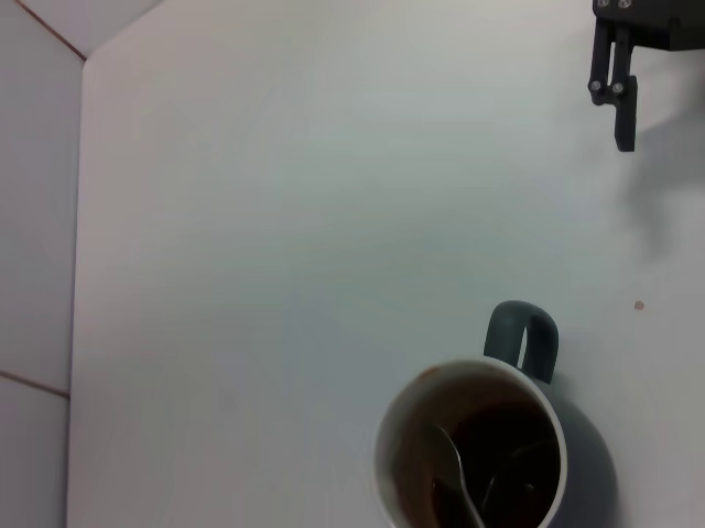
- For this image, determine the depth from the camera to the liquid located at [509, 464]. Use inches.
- 13.1 inches
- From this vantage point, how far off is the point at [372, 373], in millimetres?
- 389 millimetres
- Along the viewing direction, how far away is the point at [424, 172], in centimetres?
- 43.0 centimetres
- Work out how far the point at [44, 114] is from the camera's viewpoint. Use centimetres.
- 60.5 centimetres
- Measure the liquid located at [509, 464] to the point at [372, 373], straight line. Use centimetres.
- 9.3 centimetres
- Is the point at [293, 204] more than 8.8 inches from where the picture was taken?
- Yes
